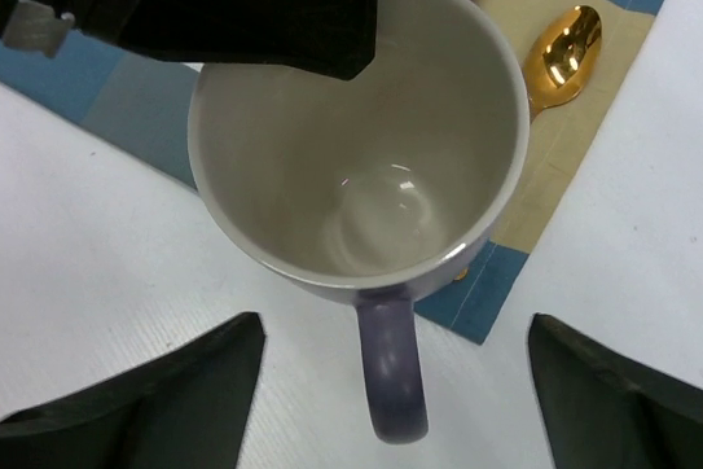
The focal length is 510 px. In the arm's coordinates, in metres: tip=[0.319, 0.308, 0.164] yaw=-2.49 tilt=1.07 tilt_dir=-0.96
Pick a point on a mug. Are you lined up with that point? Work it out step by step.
Mug: pixel (367, 185)
Going straight down, the gripper lands at: (393, 323)
Error right in the image ≈ -0.008 m
Error up in the image ≈ 0.057 m
Image right, in the arm's axes = (cos(yaw), sin(yaw)) = (cos(-2.49), sin(-2.49)) = (-0.795, -0.606)
Image up, in the arm's axes = (-sin(yaw), cos(yaw)) = (0.606, -0.795)
Move = error right * image right + error up * image up = -0.008 * (-0.795, -0.606) + 0.057 * (0.606, -0.795) = (0.041, -0.040) m
New position = tip + move = (0.319, 0.308) + (0.041, -0.040) = (0.360, 0.268) m
Length of the move = sqrt(0.041^2 + (-0.040)^2) = 0.057 m
Lined up (within 0.02 m)? 0.057 >= 0.02, so no
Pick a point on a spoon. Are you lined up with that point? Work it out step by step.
Spoon: pixel (562, 56)
Going straight down, the gripper lands at: (393, 323)
Error right in the image ≈ 0.114 m
Error up in the image ≈ 0.177 m
Image right, in the arm's axes = (cos(yaw), sin(yaw)) = (cos(-2.49), sin(-2.49)) = (-0.795, -0.606)
Image up, in the arm's axes = (-sin(yaw), cos(yaw)) = (0.606, -0.795)
Move = error right * image right + error up * image up = 0.114 * (-0.795, -0.606) + 0.177 * (0.606, -0.795) = (0.017, -0.210) m
New position = tip + move = (0.319, 0.308) + (0.017, -0.210) = (0.336, 0.098) m
Length of the move = sqrt(0.017^2 + (-0.210)^2) = 0.211 m
Lined up (within 0.02 m)? 0.211 >= 0.02, so no
